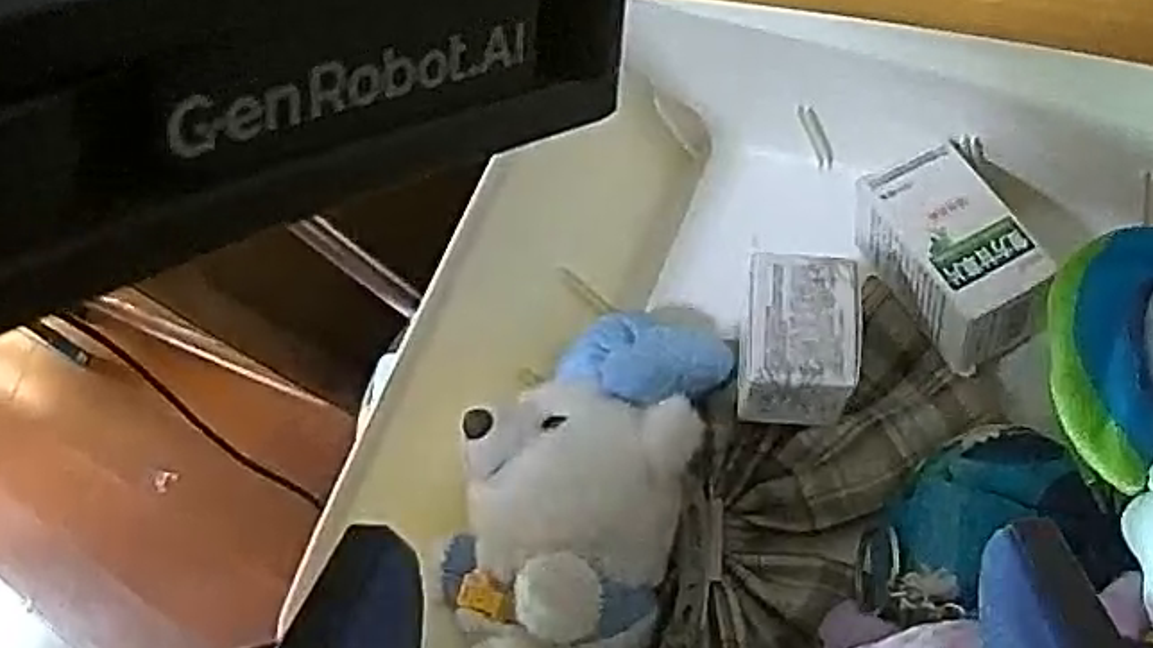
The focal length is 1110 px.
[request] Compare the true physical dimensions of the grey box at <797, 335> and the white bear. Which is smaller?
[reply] the grey box
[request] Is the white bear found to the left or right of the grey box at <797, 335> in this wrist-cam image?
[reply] left
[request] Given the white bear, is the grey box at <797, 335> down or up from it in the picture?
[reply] up
